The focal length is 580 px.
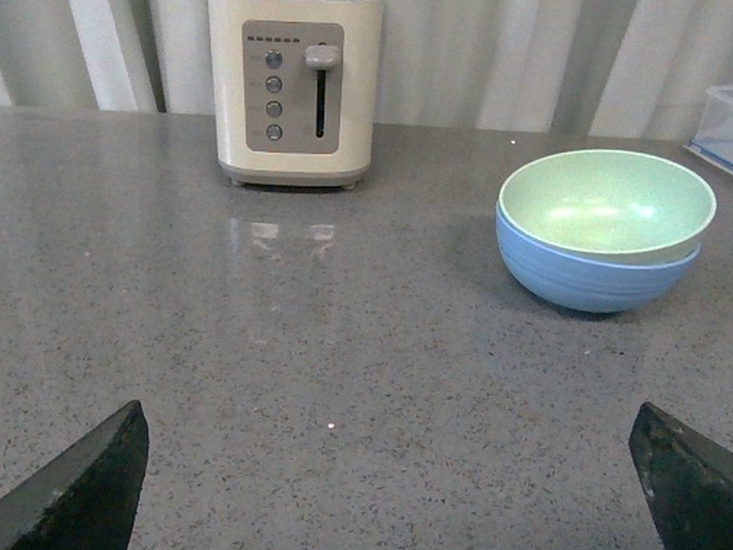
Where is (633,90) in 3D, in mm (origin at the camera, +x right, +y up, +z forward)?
(352, 243, 798)

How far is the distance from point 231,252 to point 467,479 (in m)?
0.275

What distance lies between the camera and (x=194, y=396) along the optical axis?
1.054ft

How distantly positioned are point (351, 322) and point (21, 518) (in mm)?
335

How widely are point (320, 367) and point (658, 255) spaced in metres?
0.219

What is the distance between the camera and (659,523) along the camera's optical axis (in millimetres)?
95

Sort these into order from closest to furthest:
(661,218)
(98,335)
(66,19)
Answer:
(98,335) → (661,218) → (66,19)

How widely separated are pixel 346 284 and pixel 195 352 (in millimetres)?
132

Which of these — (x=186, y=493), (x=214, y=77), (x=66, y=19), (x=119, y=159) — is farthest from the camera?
(x=66, y=19)

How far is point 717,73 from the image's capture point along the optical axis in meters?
0.801

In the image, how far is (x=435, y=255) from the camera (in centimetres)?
49.6

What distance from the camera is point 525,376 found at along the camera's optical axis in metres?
0.362

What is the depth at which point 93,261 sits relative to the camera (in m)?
0.445

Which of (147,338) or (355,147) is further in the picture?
(355,147)

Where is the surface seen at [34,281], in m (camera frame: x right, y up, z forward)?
(-0.246, -0.005, 0.413)

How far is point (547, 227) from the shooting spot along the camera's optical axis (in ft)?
1.553

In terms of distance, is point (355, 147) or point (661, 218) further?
point (355, 147)

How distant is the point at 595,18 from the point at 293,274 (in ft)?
1.895

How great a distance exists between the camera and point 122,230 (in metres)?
0.494

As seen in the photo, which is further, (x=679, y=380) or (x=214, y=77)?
(x=214, y=77)

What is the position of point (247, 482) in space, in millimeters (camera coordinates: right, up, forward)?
(-57, -99, 271)

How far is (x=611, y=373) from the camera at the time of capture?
0.371 metres

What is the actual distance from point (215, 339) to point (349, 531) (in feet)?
0.536
